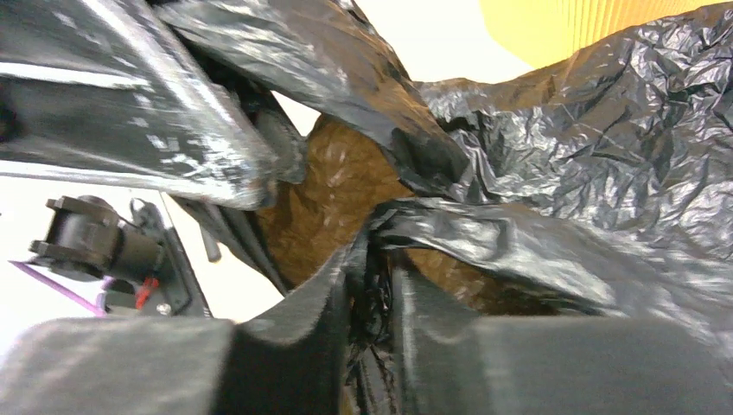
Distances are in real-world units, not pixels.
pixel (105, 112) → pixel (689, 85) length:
21.6 cm
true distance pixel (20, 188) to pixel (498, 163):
46.5 cm
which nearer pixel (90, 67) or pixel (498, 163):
Pixel (90, 67)
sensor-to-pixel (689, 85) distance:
16.1 cm
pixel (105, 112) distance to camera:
8.8 cm
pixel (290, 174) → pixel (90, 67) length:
5.0 cm
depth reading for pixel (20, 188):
37.6 cm
